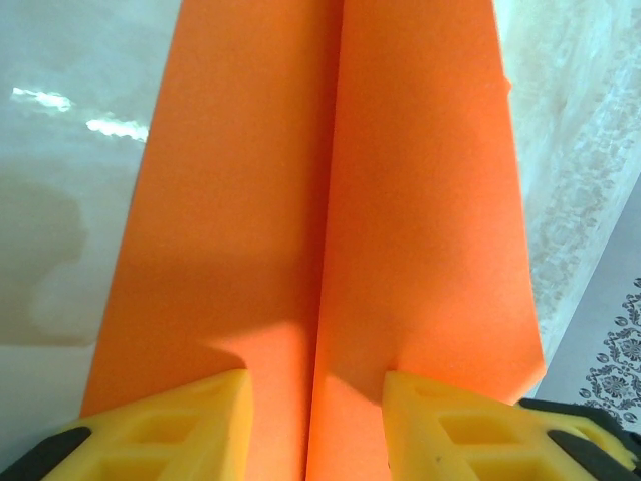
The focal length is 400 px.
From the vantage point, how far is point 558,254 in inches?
11.59

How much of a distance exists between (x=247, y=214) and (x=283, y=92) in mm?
23

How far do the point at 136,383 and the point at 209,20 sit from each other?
0.203 ft

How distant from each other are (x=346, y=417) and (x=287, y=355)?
0.02 metres

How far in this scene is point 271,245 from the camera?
0.08 m

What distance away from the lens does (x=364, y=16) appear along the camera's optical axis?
0.248 feet

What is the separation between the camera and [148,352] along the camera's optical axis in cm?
6.9

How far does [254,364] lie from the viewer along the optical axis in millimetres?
86

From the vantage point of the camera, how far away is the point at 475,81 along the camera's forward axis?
0.08 m

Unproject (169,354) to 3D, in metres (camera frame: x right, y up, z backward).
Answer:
(-0.028, -0.021, -0.072)

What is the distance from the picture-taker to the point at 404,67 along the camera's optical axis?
7.7cm

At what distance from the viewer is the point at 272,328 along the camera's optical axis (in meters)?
0.09

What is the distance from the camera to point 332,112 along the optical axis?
0.08 meters

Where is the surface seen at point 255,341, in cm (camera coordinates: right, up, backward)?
(-1.4, -2.2, -8.4)

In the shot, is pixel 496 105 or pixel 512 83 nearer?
pixel 496 105

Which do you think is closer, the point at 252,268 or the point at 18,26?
the point at 18,26

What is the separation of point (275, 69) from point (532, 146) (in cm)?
14.7

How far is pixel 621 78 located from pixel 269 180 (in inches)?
10.56

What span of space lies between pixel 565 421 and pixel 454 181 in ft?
0.38

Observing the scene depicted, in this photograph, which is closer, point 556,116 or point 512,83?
point 512,83

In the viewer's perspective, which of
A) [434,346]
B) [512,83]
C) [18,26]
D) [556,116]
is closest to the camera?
[18,26]

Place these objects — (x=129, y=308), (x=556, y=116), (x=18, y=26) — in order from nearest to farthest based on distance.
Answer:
(x=18, y=26) → (x=129, y=308) → (x=556, y=116)

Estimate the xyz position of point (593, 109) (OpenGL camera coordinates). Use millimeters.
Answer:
(153, 73, -222)
